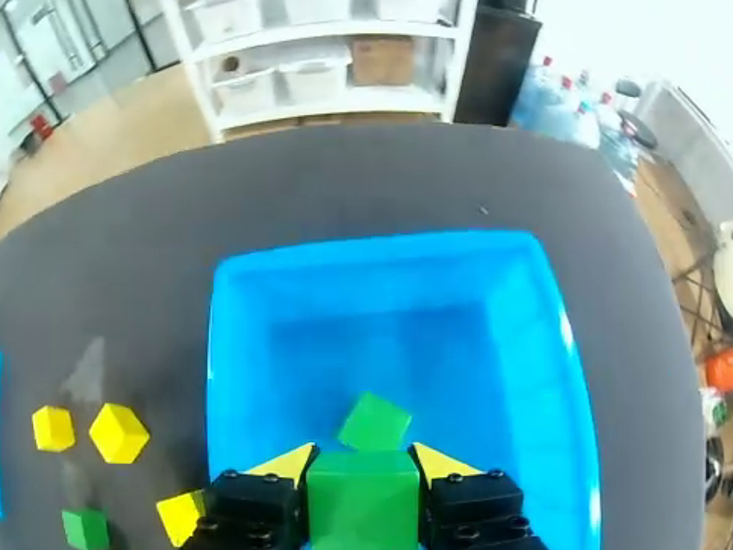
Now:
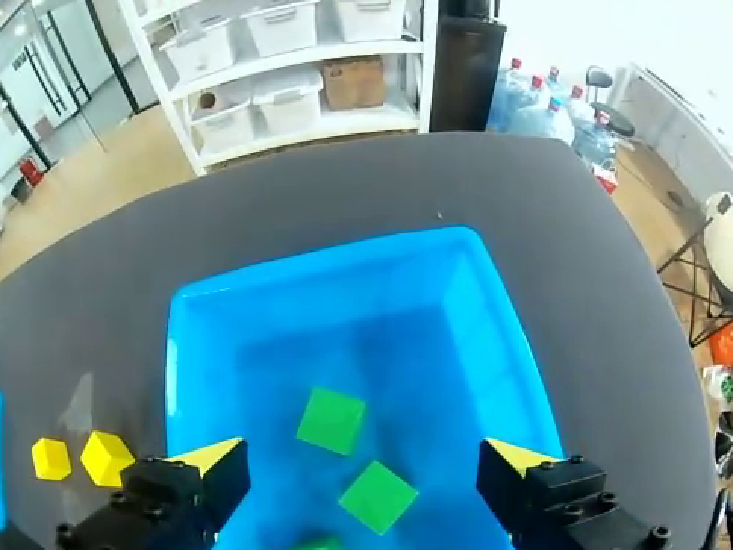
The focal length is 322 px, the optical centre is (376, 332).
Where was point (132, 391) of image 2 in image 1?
[148, 366]
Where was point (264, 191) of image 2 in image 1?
[301, 165]
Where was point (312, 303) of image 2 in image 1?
[362, 294]
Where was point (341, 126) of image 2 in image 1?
[364, 102]
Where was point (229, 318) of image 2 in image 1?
[271, 301]
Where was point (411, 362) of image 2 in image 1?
[449, 360]
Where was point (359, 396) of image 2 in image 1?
[396, 390]
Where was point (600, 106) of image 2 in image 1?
[627, 116]
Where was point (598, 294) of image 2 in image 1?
[622, 311]
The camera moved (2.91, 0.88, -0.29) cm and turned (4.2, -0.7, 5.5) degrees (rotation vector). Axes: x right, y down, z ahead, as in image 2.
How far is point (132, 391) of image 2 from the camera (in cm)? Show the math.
Same point in image 1: (148, 366)
Lens distortion: too large to triangulate
Estimated depth ≈ 20.2 cm
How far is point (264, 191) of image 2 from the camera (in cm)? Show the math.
Same point in image 1: (301, 165)
Lens distortion: too large to triangulate
Estimated depth ≈ 27.7 cm
